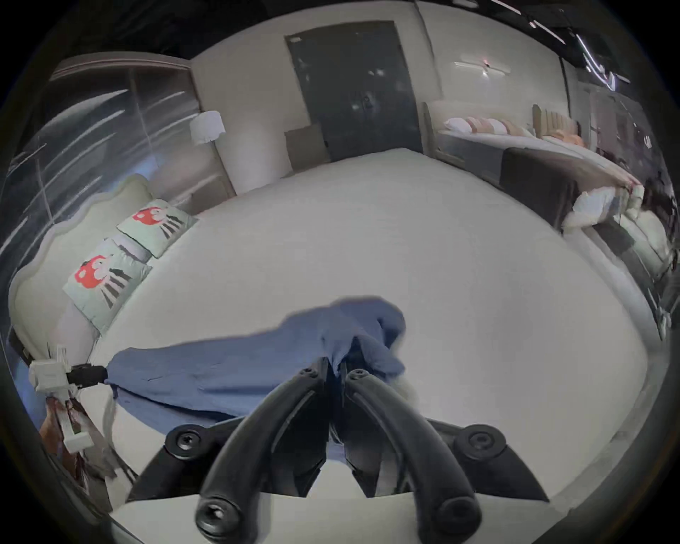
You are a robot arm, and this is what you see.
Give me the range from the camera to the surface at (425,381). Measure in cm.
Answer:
17.1
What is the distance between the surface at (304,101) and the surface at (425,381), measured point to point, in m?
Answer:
2.942
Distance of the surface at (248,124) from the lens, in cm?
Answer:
200.7
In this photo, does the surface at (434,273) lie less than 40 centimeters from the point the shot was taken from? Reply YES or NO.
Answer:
YES.
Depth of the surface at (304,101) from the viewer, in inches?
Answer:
75.8
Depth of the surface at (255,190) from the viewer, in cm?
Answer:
114.1
